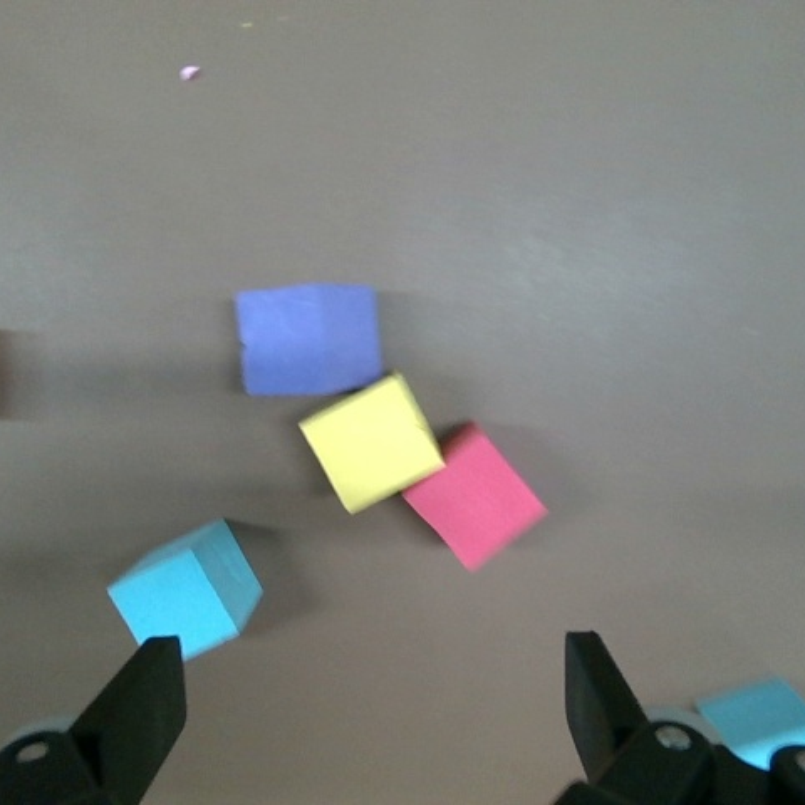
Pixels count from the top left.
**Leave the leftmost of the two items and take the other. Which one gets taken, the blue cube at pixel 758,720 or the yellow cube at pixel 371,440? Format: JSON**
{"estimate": "the blue cube"}

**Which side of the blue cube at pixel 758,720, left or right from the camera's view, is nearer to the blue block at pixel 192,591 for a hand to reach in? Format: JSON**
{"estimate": "left"}

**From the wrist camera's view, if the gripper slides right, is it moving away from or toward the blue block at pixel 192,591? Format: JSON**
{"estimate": "away from"}

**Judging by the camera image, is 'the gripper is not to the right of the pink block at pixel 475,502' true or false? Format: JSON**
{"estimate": "true"}

